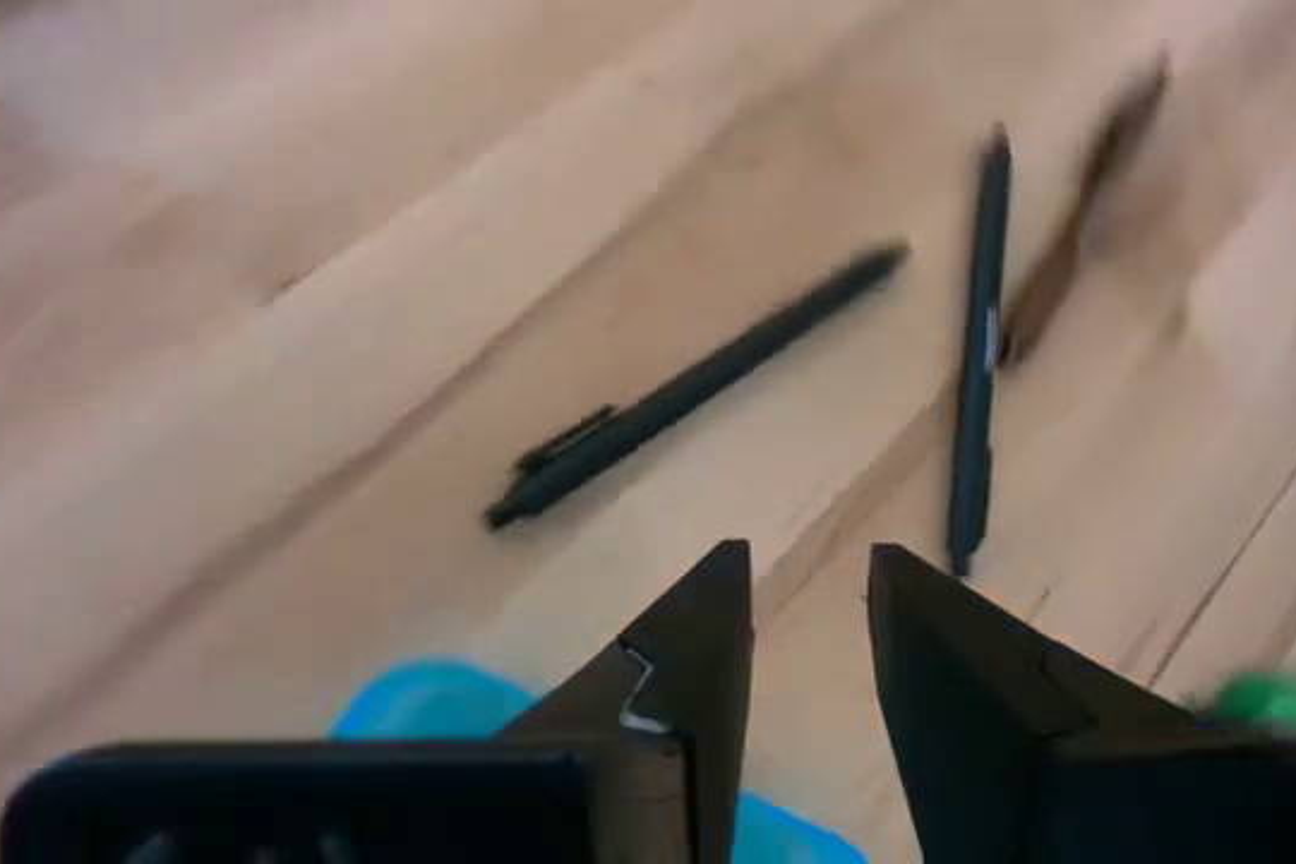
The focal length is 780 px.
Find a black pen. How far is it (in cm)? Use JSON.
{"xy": [586, 447], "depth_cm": 20.8}
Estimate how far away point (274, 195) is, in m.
0.19
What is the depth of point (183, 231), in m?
0.18
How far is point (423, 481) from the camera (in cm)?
19.7
